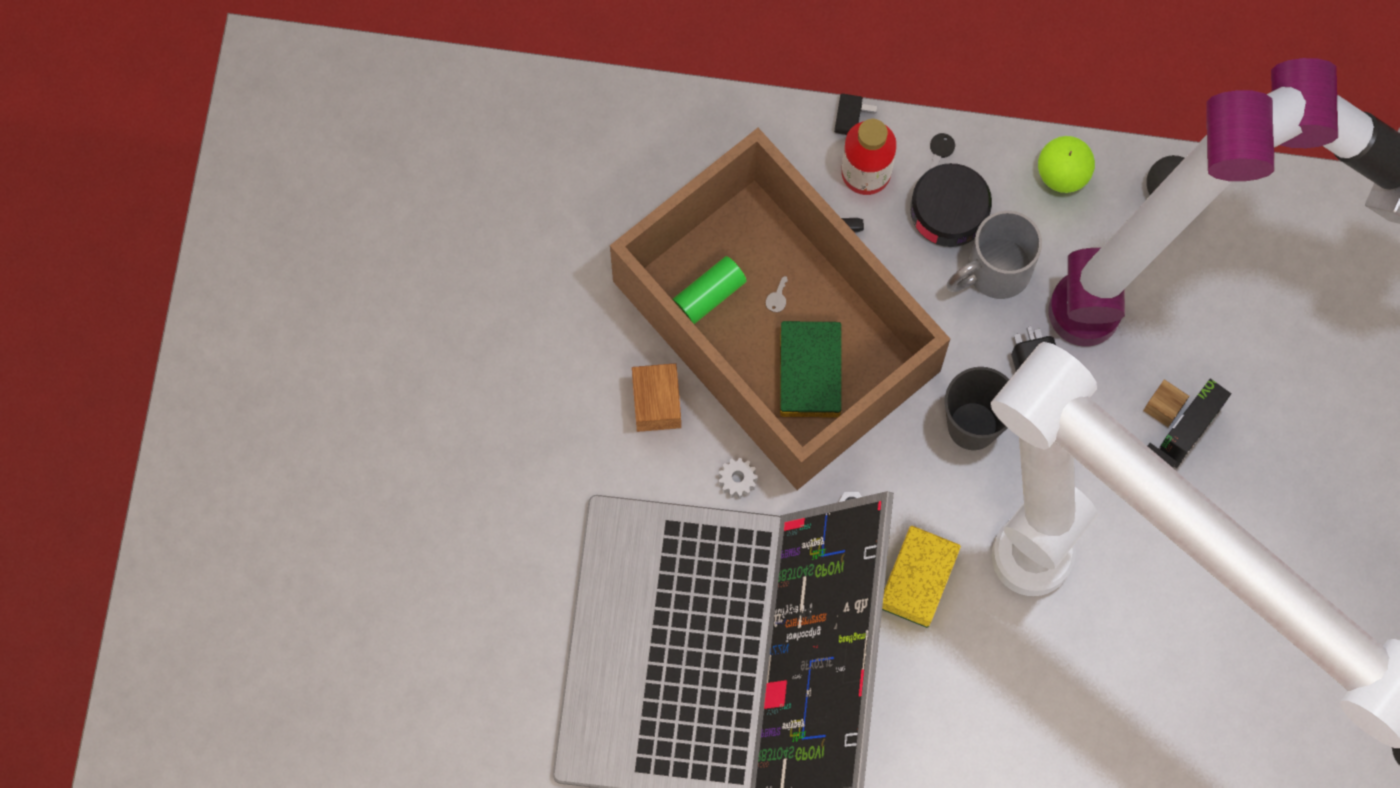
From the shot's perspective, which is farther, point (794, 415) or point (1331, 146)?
point (794, 415)

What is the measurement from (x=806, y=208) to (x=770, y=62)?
3.380 ft

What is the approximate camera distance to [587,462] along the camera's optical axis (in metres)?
2.955

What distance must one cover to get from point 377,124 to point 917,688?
0.839 metres

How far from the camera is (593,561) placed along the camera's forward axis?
2914 mm

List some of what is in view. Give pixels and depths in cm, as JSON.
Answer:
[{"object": "cube", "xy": [1166, 403], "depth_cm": 294.0}]

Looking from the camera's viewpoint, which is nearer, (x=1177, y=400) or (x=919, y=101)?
(x=1177, y=400)

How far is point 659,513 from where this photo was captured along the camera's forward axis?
2.928m

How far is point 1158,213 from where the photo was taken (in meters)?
2.654

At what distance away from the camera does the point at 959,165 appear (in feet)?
9.873

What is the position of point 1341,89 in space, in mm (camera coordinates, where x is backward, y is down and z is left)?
(-3927, -423, -891)

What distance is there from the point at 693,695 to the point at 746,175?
0.555 m

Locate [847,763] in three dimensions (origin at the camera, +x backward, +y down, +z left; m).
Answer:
(-2.720, 0.355, -0.142)

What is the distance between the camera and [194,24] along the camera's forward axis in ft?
12.957

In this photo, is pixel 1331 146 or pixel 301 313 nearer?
pixel 1331 146

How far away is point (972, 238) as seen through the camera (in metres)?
3.008

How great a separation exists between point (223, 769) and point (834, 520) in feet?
2.193

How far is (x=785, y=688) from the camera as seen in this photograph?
2841 mm
